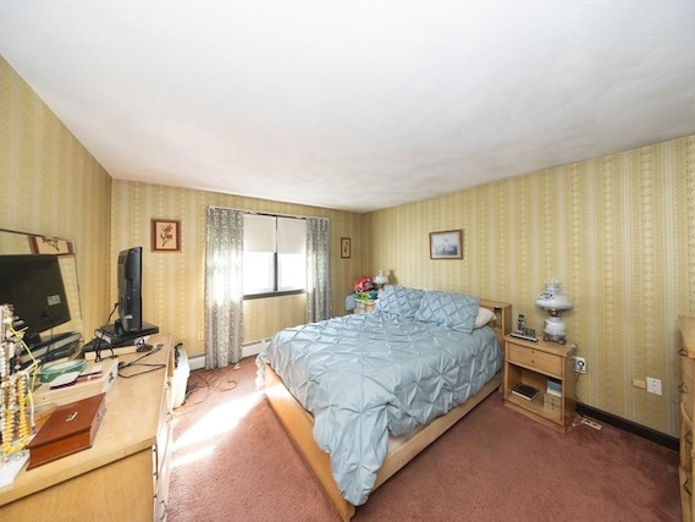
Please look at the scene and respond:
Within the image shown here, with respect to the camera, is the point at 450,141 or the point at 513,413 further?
the point at 513,413

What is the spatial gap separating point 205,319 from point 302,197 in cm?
207

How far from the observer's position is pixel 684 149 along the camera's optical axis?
1.78 metres

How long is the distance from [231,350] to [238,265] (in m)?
1.15

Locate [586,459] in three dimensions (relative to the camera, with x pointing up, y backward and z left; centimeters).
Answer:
(-144, -178, -175)

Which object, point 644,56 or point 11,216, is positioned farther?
point 11,216

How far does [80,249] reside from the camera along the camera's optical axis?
1.99m

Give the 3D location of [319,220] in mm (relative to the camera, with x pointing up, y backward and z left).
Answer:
(678, -4234, 457)

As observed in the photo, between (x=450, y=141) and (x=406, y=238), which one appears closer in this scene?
(x=450, y=141)

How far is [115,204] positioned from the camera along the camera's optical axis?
2881mm

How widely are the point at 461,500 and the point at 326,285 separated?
3128mm

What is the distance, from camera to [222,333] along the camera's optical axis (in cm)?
338

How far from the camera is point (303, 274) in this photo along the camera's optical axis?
13.8ft

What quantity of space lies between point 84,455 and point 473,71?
86.2 inches

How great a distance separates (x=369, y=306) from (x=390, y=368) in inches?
90.9

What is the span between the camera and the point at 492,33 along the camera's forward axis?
0.99 meters

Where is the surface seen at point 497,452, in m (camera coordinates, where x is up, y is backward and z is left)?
(-1.45, -1.86, -1.14)

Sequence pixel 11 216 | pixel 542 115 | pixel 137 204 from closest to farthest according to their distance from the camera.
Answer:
pixel 11 216 < pixel 542 115 < pixel 137 204

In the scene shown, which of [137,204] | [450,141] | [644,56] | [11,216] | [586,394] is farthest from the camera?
[137,204]

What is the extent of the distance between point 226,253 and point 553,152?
12.2 feet

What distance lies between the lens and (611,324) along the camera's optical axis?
211 centimetres

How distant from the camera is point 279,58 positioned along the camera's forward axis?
1128 mm

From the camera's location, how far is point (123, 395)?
1.28 m
